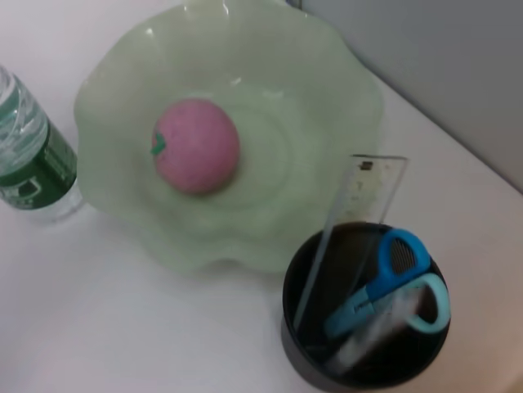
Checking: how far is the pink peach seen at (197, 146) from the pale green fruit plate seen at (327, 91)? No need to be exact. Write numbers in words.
Eleven centimetres
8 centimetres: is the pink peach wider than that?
No
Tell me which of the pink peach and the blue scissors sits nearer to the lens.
The blue scissors
